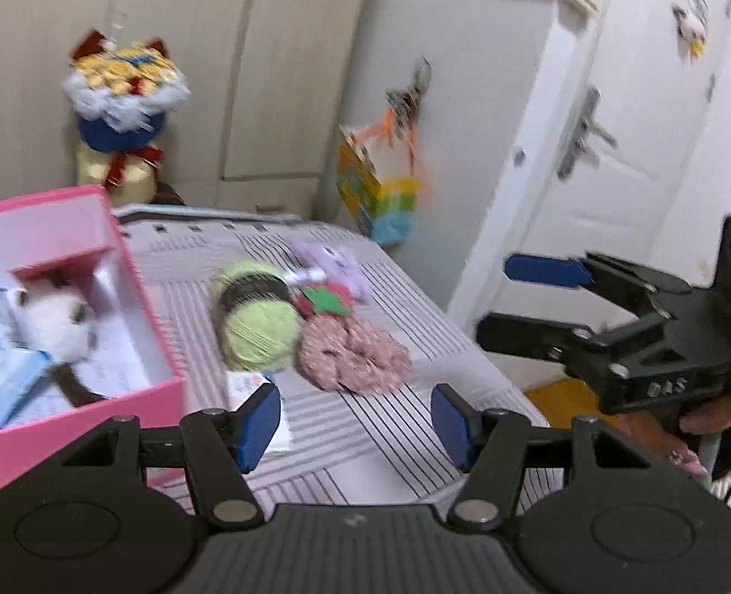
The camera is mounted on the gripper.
What's the camera depth reading for the colourful bag at (376, 193)? (in inches) Round it. Reply in plain English.
Answer:
35 in or so.
The lilac soft toy at (332, 265) to the pink box at (145, 397), how far? (in inches) Round it. Reply in plain English.
Answer:
I'd say 13 in.
The door at (624, 138) is how far from the camera? (in inches) Round it. Reply in plain English.
Answer:
Close to 34 in.
From the viewpoint of this shot, is the green yarn ball at (255, 320) under 23 in away?
Answer:
Yes
How far into the scene is the striped table at (393, 436), counting from the camera? (in inches) Round it. Reply in plain English.
Answer:
Depth: 14 in.
The flower bouquet at (123, 100) and the pink box at (145, 397): which of them is farther from the lens? Reply in plain English.
Answer:
That's the flower bouquet.
i need the depth for point (469, 177)
(in inches) Round it. Reply in plain English.
Answer:
The depth is 33 in.
dist point (557, 413) to the flower bouquet at (123, 100)? (in inches) Round it. Reply in plain English.
Answer:
Around 66 in.
